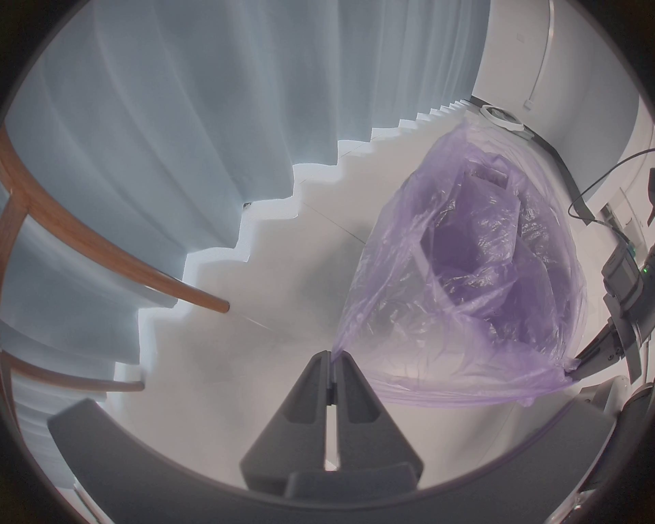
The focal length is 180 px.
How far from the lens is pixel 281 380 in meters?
0.293

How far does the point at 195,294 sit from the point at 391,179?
0.597 meters

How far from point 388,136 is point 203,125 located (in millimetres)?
704

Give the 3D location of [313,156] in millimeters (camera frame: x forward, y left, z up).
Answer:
(482, 42, 320)

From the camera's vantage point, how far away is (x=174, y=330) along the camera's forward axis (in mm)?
357

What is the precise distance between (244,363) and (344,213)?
427 millimetres

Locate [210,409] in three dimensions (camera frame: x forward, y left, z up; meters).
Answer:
(0.270, 0.256, -0.322)

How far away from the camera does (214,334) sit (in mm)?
340

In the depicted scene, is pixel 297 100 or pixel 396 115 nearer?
pixel 297 100

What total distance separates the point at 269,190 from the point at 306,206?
10.9cm

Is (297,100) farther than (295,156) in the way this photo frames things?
No

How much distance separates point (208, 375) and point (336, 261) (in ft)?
1.275

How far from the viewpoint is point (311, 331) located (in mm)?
326

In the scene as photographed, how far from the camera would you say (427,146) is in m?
0.598

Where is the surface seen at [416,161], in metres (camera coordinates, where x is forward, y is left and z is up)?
(0.554, -0.326, 0.372)

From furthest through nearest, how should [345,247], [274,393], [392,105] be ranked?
[392,105] > [345,247] > [274,393]

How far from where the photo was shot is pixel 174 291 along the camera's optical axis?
0.211 m

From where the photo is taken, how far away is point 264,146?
1.079 ft

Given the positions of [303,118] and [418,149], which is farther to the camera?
[418,149]

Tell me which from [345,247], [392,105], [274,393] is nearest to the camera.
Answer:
[274,393]

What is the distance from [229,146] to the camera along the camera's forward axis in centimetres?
30.5

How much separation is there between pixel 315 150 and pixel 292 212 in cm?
20.4

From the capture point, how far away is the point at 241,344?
0.326 meters
